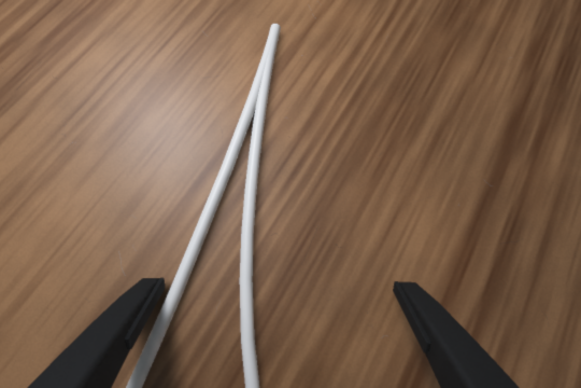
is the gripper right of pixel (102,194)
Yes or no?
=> yes
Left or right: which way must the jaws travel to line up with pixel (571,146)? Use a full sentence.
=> To bring the tool in line with pixel (571,146), nudge it right.
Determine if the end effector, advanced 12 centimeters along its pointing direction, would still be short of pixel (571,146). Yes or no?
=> no
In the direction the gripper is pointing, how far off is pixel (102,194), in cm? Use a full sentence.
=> Along where the gripper points, the separation between its tips and pixel (102,194) is 2.6 centimeters.
